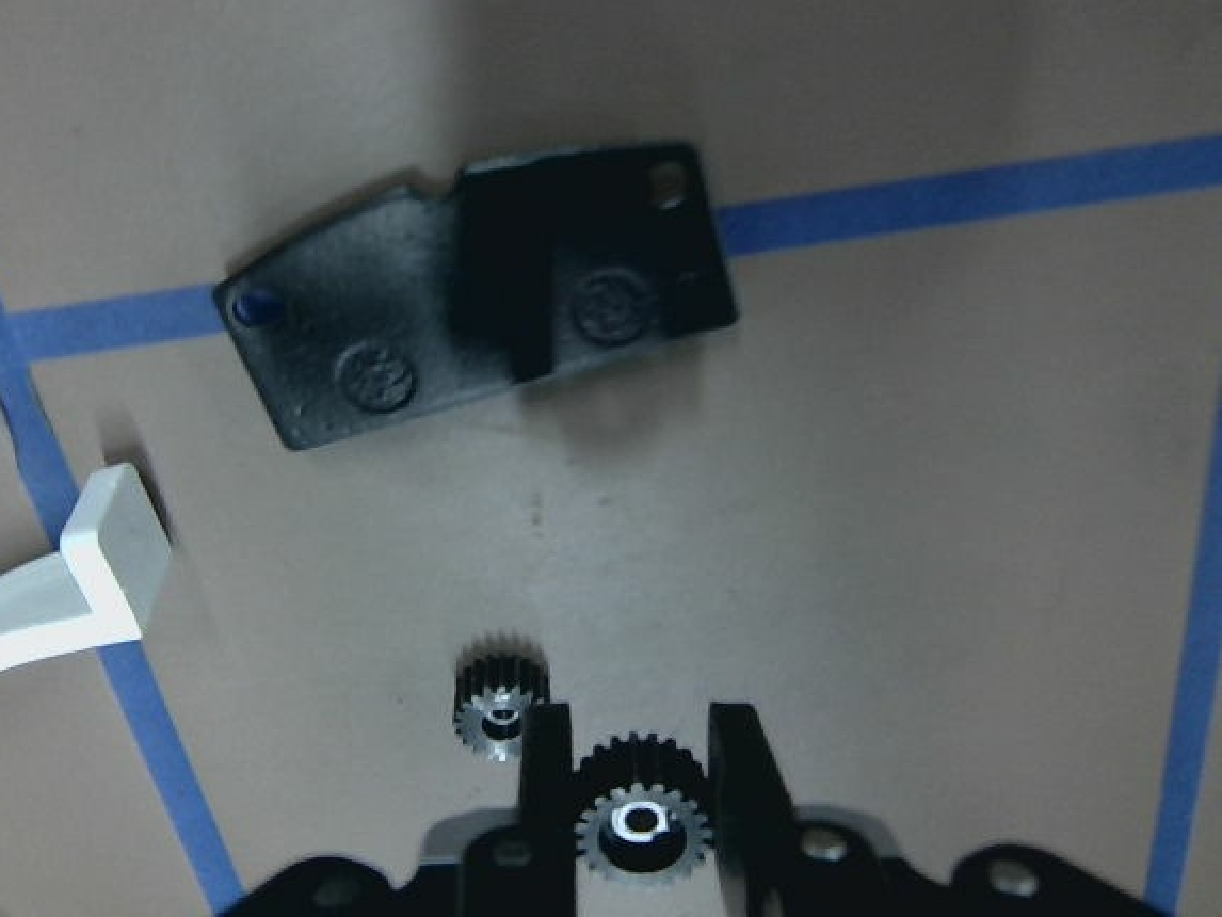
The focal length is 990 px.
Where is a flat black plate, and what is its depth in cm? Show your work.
Position in the image: (485, 301)
Opposite edges: (237, 351), (712, 212)
Size in the image = sqrt((712 - 237)^2 + (351 - 212)^2) = 495 px
Actual size: about 8.6 cm
Depth = focal length * actual size / size in the image = 990 * 8.6 / 495 = 17.2 cm
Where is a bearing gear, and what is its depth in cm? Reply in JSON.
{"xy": [638, 824], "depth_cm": 15.0}
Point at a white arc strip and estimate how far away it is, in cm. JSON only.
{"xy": [3, 630], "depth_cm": 18.1}
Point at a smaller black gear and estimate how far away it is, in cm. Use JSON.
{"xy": [497, 698], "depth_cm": 20.6}
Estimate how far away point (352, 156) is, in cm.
17.0
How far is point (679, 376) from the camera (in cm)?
19.2
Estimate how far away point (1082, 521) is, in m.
0.213
